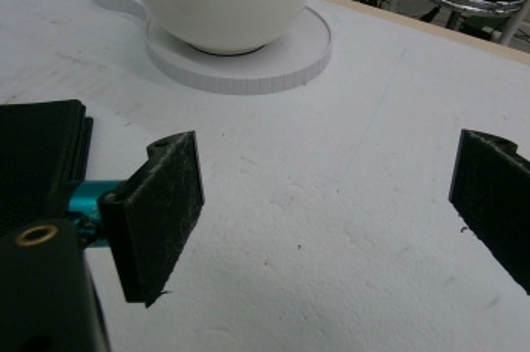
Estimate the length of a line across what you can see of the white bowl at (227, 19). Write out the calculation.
Real size ≈ 10.1 cm
Edge pixels: (155, 19), (293, 19)
Size in pixels = 293 - 155 = 138 px
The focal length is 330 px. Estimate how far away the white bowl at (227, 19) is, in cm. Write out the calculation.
Depth = focal length × real size / size in pixels = 330 × 10.1 / 138 = 24.2 cm
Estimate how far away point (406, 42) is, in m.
0.343
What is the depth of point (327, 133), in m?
0.238
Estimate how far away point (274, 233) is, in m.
0.181
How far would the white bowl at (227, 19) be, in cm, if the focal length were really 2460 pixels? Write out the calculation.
Depth = focal length × real size / size in pixels = 2460 × 10.1 / 138 = 180.0 cm
